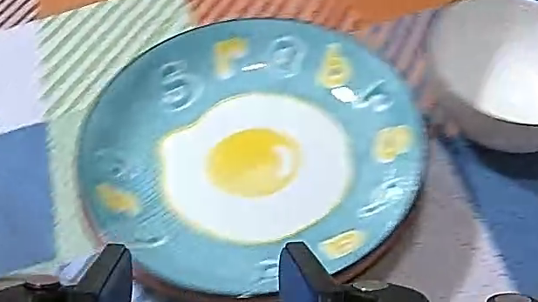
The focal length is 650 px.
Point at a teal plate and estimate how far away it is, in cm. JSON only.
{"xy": [239, 140], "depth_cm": 38.8}
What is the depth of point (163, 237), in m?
0.346
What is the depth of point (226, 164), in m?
0.378
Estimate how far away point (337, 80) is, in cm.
39.9
